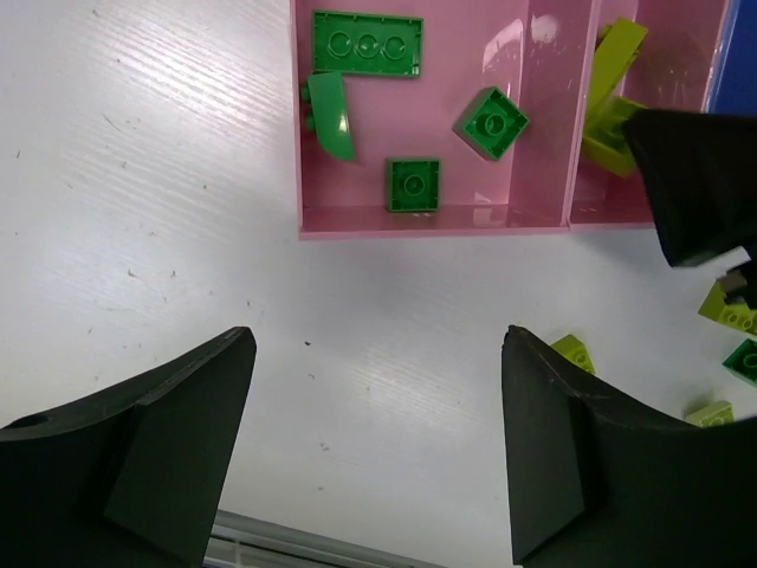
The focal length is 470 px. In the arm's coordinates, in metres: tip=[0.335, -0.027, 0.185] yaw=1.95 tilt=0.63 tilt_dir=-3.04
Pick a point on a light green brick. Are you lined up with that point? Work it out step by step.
Light green brick: pixel (569, 346)
Going straight down, the gripper lands at: (320, 241)
Error right in the image ≈ 0.189 m
Error up in the image ≈ -0.086 m
Image right, in the arm's axes = (cos(yaw), sin(yaw)) = (cos(1.95), sin(1.95)) = (-0.370, 0.929)
Image up, in the arm's axes = (-sin(yaw), cos(yaw)) = (-0.929, -0.370)
Move = error right · image right + error up · image up = 0.189 · (-0.370, 0.929) + (-0.086) · (-0.929, -0.370) = (0.010, 0.207) m
Target = tip + move = (0.335, -0.027) + (0.010, 0.207) = (0.345, 0.180) m
Length of the move = √(0.010² + 0.207²) = 0.207 m
Lined up (within 0.02 m)? 0.207 ≥ 0.02, so no
